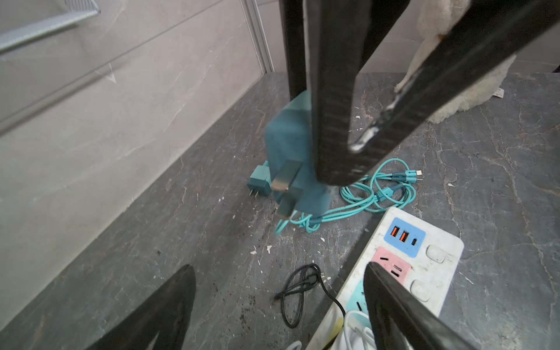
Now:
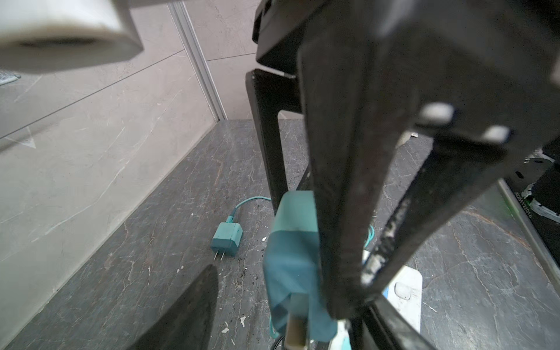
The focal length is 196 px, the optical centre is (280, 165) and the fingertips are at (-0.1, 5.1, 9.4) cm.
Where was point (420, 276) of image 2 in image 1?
[461, 245]
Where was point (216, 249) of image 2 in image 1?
[252, 187]
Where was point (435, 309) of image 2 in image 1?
[472, 281]
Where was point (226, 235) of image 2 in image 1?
[262, 176]
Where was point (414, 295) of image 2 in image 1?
[449, 260]
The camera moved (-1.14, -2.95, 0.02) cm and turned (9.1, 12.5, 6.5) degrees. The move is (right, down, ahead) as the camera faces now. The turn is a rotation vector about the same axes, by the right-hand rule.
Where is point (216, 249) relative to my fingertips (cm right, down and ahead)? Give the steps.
Match in image 1: (252, 187)
Lens distortion: small, but non-square pixels can throw off triangulation
Estimated depth ≈ 32.8 cm
Right of the camera ≈ -10.7 cm
Down from the camera ≈ 13.2 cm
From the fingertips = (right, down, depth) − fingertips = (-10.7, 13.2, 32.8) − (-0.1, 5.1, 9.4) = (-10.6, 8.1, 23.4) cm
If I closed now, would that point be between the fingertips? no
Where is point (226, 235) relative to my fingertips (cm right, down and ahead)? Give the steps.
Match in image 1: (262, 176)
Lens distortion: small, but non-square pixels can throw off triangulation
Estimated depth ≈ 33.1 cm
Right of the camera ≈ -9.1 cm
Down from the camera ≈ 11.0 cm
From the fingertips = (right, down, depth) − fingertips = (-9.1, 11.0, 33.1) − (-0.1, 5.1, 9.4) = (-9.0, 5.9, 23.7) cm
If I closed now, would that point be between the fingertips? no
